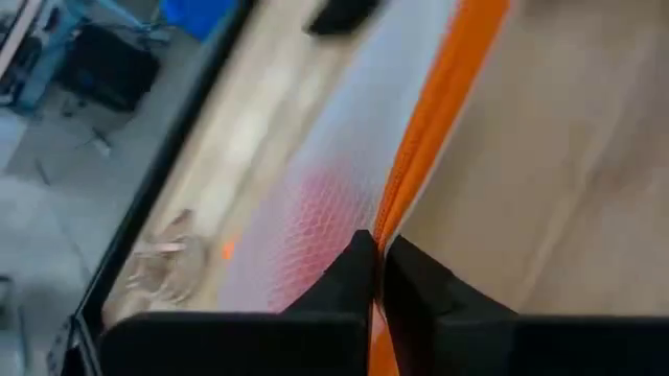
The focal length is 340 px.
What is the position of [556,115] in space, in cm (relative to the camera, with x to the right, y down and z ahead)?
(12.6, -4.4, 19.3)

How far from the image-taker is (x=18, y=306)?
2.823 meters

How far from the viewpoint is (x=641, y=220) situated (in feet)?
0.515

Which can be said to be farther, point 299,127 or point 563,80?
point 299,127

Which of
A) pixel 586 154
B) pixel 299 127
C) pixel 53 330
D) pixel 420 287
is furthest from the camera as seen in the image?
pixel 53 330

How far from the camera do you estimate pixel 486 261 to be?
18.9cm

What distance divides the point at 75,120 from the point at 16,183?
139.0 centimetres

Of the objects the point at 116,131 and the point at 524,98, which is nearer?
the point at 524,98

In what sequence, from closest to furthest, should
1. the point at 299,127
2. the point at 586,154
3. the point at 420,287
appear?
the point at 420,287 → the point at 586,154 → the point at 299,127

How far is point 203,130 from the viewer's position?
0.422m

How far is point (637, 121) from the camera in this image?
170mm

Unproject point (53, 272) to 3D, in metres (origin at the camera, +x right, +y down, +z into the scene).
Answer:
(-2.248, 0.639, 2.650)

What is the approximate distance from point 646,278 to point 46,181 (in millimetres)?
4549

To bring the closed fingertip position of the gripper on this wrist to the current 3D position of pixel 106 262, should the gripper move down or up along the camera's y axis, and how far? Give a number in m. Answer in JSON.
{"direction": "down", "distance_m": 0.071}

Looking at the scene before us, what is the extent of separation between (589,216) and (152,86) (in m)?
3.077

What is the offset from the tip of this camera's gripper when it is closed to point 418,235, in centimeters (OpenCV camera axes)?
(4.2, 0.9, 10.8)

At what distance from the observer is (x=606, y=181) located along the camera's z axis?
170 mm

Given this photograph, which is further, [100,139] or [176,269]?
[100,139]

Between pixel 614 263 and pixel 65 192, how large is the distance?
388.2 centimetres

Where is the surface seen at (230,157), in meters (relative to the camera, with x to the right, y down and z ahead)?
(-0.117, -0.038, 0.371)

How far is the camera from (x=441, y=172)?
223 millimetres

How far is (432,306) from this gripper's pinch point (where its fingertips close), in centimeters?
4.9

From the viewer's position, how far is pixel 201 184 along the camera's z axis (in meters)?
0.386

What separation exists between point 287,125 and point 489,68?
0.184 m

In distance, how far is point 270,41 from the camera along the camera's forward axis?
397 millimetres

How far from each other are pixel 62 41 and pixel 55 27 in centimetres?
22.2

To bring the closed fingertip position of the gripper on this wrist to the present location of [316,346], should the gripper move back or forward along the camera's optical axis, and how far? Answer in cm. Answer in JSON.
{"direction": "back", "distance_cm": 7.5}
